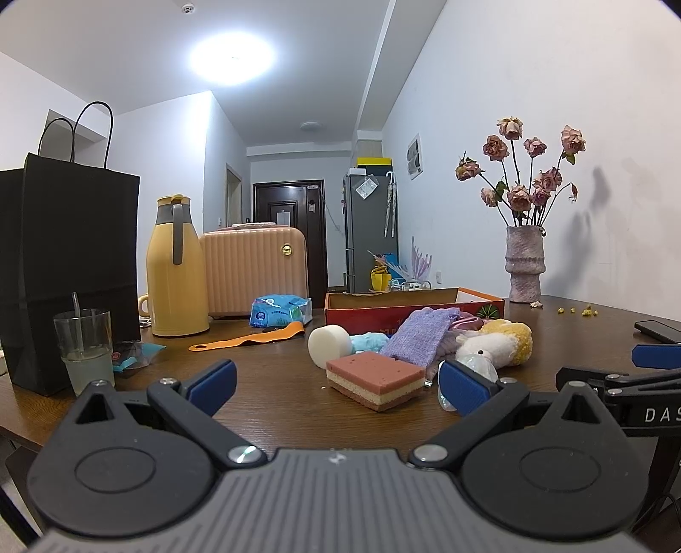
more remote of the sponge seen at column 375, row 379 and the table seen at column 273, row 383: table
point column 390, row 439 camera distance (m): 0.25
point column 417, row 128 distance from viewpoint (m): 2.39
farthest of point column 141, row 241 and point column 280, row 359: point column 141, row 241
